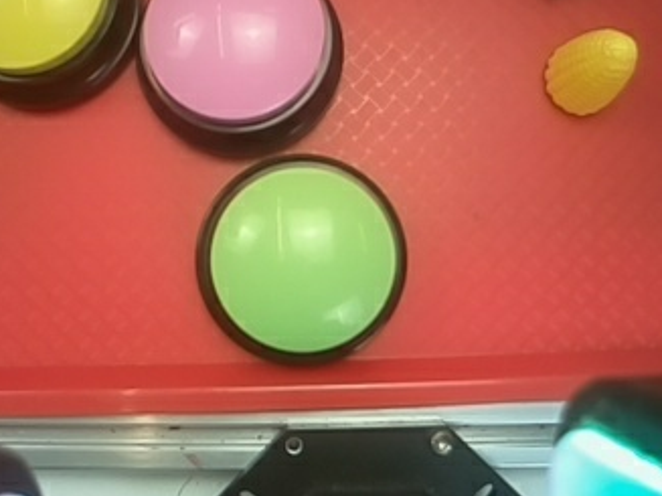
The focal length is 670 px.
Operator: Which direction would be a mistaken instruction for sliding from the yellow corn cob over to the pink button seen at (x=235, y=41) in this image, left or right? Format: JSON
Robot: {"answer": "right"}
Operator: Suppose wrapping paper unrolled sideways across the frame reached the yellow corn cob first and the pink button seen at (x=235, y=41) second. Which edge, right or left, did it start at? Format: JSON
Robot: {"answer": "right"}
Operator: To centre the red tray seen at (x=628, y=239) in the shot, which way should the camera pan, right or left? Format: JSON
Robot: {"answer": "right"}
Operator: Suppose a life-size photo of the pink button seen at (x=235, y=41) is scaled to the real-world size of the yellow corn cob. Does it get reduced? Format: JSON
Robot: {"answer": "yes"}
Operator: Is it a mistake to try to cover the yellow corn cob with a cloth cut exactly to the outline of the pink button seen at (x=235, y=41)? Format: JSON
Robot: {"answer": "no"}
